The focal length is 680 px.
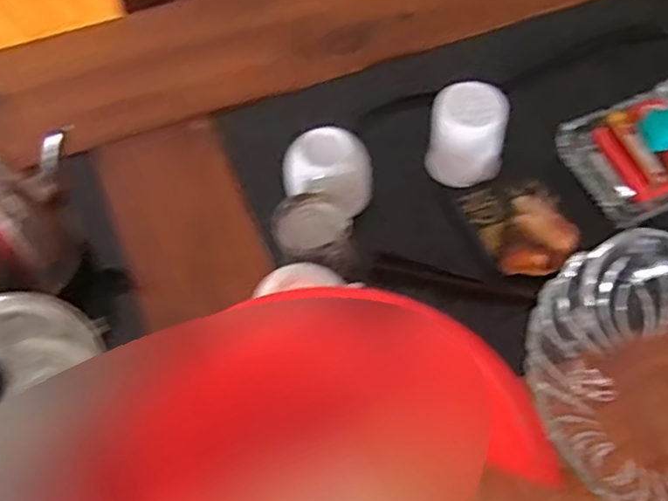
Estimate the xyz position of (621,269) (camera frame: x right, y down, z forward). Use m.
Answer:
(0.231, 0.015, 0.527)

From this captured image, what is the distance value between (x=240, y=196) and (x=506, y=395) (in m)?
0.352

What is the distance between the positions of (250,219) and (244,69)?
6.36 inches

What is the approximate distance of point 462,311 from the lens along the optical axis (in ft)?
2.018

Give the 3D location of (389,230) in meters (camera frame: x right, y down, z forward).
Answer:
(0.056, -0.018, 0.663)

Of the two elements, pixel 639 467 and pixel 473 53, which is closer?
pixel 639 467

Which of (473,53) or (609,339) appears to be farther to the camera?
(473,53)

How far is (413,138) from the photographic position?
2.291 ft

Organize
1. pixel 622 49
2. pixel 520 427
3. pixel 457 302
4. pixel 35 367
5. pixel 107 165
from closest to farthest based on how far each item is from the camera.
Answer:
pixel 520 427 → pixel 35 367 → pixel 457 302 → pixel 107 165 → pixel 622 49

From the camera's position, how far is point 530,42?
82.7 cm

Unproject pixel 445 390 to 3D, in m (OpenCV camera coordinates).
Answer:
(0.079, 0.099, 0.463)

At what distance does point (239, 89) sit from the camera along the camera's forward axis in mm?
728

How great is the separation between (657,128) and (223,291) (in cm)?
43.5

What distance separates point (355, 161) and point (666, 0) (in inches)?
19.43

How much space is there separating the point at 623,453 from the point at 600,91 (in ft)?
1.610

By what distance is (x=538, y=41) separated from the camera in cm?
82.4

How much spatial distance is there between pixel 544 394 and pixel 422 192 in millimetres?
271

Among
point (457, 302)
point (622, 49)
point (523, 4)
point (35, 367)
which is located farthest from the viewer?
point (523, 4)

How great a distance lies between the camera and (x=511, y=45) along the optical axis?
0.833 metres

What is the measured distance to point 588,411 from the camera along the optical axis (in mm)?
492

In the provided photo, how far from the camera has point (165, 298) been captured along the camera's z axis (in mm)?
642

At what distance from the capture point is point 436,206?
0.663 m
